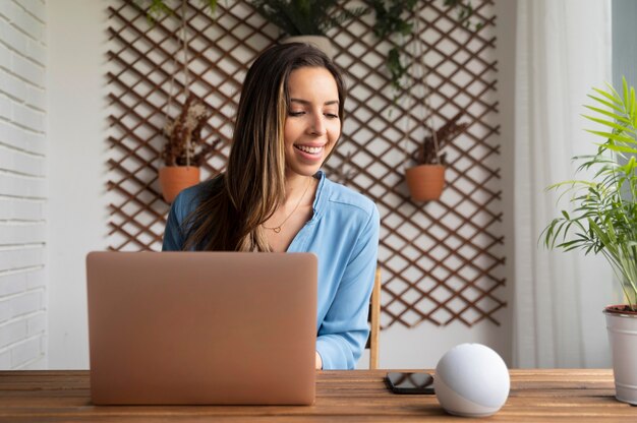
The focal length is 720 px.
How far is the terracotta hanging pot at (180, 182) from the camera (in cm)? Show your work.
Edges: (158, 180), (200, 180)
Physical size ~ 16.9 cm
Size in the image = 200 - 158 = 42 px
Depth = focal length * physical size / size in the image = 720 * 16.9 / 42 = 289.7 cm
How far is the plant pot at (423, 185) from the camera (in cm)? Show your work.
Edges: (405, 181), (445, 181)
Physical size ~ 16.0 cm
Size in the image = 445 - 405 = 40 px
Depth = focal length * physical size / size in the image = 720 * 16.0 / 40 = 288.0 cm
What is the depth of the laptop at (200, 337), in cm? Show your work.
Edges: (89, 327), (315, 327)
Physical size ~ 26.4 cm
Size in the image = 315 - 89 = 226 px
Depth = focal length * physical size / size in the image = 720 * 26.4 / 226 = 84.1 cm
